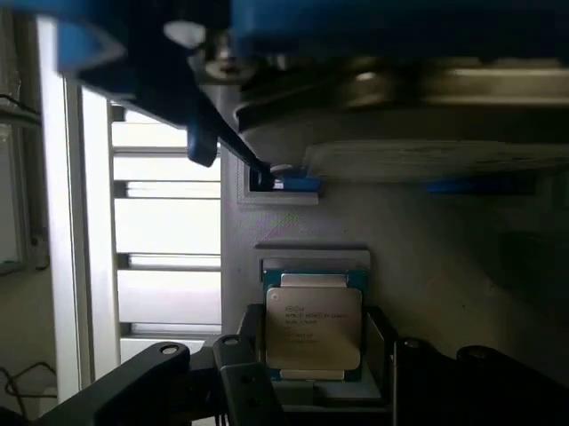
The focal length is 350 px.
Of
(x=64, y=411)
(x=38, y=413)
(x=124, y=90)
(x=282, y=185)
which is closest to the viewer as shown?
(x=124, y=90)

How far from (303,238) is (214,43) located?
153mm

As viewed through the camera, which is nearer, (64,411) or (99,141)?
(64,411)

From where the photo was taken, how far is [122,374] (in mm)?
87

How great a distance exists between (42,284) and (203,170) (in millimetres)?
1138

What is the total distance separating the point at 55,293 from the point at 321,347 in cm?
15.1

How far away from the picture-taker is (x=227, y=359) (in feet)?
0.317

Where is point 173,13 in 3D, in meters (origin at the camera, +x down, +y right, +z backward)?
(-0.017, -0.009, -0.028)

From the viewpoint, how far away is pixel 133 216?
19.1cm

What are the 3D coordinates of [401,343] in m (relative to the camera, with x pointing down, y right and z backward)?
(0.039, 0.036, -0.107)

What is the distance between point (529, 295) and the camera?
0.517 ft

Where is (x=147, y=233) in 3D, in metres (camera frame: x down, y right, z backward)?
(0.009, -0.075, -0.192)

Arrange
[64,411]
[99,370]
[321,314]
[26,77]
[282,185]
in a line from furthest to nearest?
[26,77]
[99,370]
[282,185]
[321,314]
[64,411]

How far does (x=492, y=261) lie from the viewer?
17.9 centimetres

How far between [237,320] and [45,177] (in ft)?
0.427

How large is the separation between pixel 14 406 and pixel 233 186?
139.1 centimetres

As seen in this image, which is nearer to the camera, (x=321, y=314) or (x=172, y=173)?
(x=321, y=314)

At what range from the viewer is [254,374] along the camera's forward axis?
8.5 centimetres

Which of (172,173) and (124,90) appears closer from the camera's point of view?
(124,90)

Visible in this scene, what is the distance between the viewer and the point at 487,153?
0.229ft

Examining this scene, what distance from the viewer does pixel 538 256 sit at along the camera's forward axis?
150 mm

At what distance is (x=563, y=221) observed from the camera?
0.573 feet

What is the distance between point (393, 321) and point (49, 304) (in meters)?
1.192
